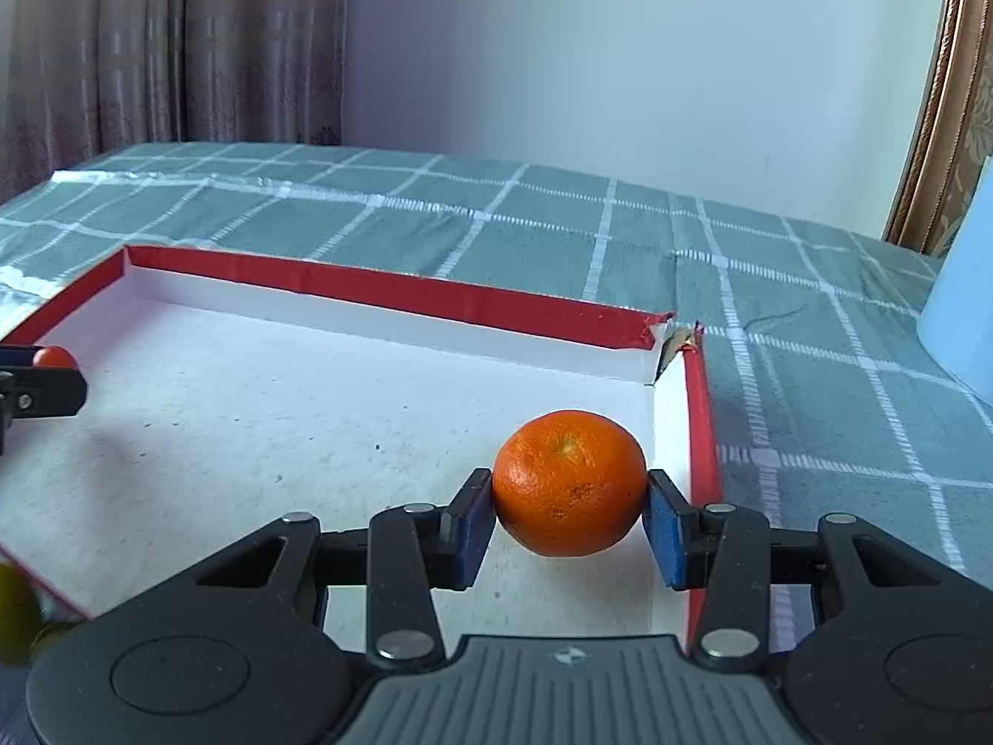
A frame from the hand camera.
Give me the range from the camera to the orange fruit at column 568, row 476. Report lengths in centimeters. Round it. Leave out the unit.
12
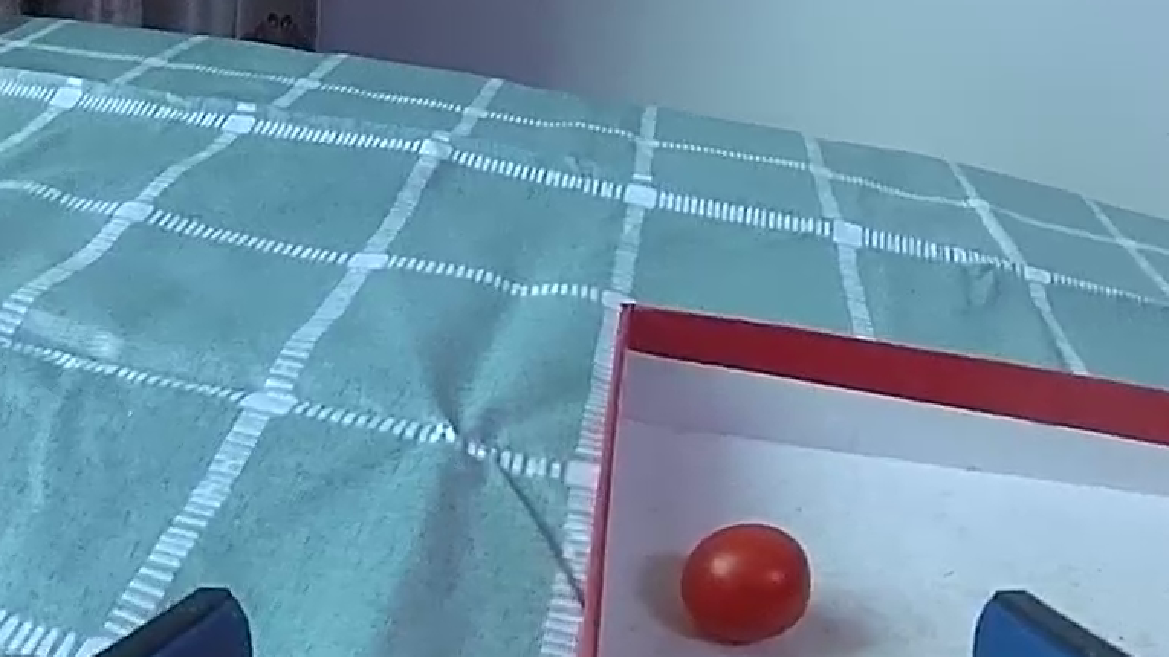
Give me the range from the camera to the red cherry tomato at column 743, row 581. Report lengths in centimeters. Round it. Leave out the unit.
24
